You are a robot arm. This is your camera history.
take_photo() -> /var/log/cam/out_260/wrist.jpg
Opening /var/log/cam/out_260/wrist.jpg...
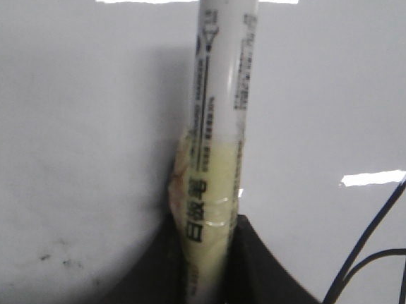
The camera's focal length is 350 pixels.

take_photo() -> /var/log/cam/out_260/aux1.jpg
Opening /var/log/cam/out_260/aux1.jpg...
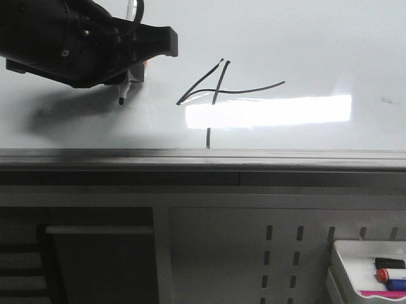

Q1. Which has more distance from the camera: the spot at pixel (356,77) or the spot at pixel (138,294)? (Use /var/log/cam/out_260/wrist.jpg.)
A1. The spot at pixel (356,77).

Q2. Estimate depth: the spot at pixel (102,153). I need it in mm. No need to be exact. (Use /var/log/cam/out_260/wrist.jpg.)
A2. 110 millimetres.

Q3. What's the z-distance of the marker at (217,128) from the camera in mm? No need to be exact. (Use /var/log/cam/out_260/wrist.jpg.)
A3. 91 millimetres.

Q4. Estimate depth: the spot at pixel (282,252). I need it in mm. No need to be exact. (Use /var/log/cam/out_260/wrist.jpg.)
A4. 127 millimetres.

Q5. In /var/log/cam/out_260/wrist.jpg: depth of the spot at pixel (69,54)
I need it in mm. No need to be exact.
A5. 106 millimetres.

